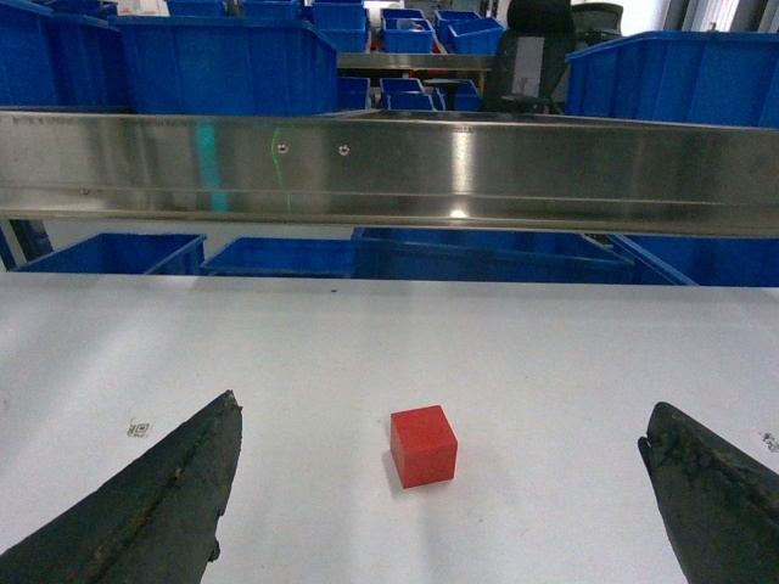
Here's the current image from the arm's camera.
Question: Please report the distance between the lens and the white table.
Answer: The white table sits 44.5 centimeters from the camera.

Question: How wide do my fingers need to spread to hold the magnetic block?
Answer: The breadth of the magnetic block is about 4.4 centimeters.

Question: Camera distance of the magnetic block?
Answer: The camera sees the magnetic block at a depth of 30.0 centimeters.

